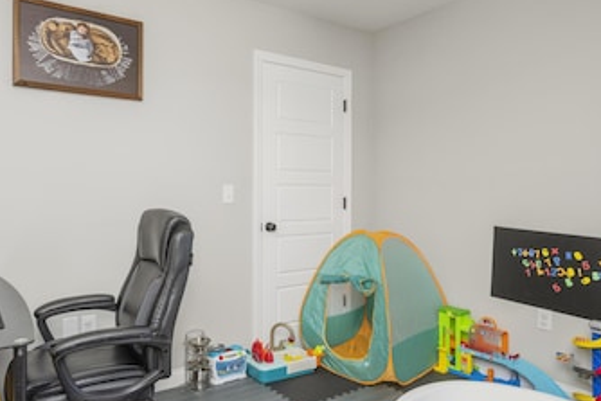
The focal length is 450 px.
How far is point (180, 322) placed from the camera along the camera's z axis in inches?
113

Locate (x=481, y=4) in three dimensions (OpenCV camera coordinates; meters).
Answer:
(1.23, -1.36, 3.14)

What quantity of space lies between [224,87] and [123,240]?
1.21m

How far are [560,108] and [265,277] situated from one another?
2.18 meters

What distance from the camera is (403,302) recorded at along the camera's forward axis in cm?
307

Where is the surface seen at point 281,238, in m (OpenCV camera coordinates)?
(-0.15, 0.28, 3.35)

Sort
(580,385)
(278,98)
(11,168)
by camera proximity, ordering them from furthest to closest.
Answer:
(278,98), (580,385), (11,168)

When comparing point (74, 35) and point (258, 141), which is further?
point (258, 141)

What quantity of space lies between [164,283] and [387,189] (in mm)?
2410

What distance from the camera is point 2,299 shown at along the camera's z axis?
169cm

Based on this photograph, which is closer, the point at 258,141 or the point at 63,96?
the point at 63,96

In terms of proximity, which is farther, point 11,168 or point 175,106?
point 175,106

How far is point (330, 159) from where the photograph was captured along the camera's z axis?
11.9 feet

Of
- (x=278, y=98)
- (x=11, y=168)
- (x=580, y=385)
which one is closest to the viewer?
(x=11, y=168)

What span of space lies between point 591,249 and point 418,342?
1.16 m

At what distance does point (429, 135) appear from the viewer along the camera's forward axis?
352 cm

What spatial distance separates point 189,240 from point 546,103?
2338 millimetres

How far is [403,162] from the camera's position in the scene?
3.70m

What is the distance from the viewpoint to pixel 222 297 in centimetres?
304

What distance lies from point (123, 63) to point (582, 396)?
3.20 meters

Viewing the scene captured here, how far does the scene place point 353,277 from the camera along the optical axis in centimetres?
315

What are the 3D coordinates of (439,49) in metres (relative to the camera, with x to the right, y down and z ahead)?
(1.03, -1.14, 3.41)

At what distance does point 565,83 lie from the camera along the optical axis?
109 inches
